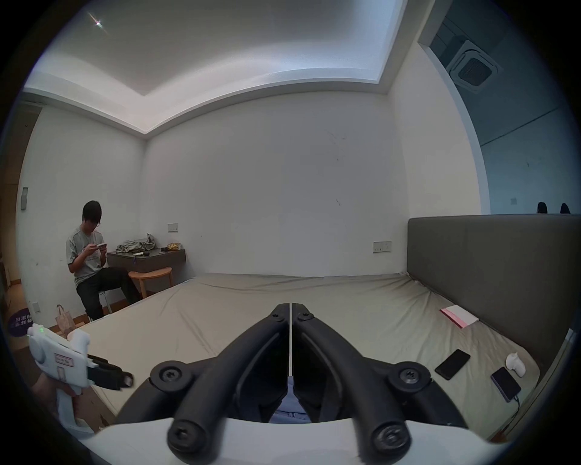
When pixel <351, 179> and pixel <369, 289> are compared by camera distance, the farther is pixel <351, 179>.
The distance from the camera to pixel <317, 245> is 1.46 meters.
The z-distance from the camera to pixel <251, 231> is 1.54 meters.
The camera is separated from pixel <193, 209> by 1.63 meters.
